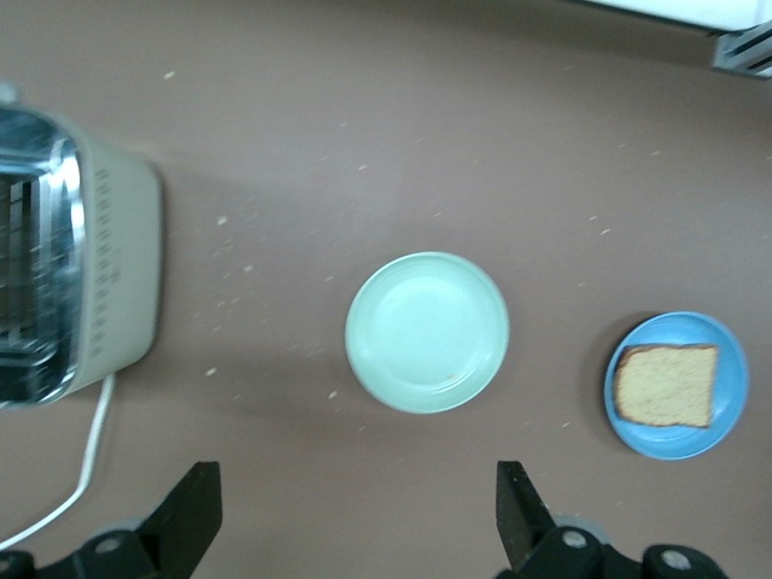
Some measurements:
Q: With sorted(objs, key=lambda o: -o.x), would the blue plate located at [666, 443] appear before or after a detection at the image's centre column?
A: before
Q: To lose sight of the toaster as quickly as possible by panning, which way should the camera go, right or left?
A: right
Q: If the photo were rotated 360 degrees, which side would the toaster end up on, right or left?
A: left
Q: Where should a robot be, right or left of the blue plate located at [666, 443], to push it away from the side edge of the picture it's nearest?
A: right
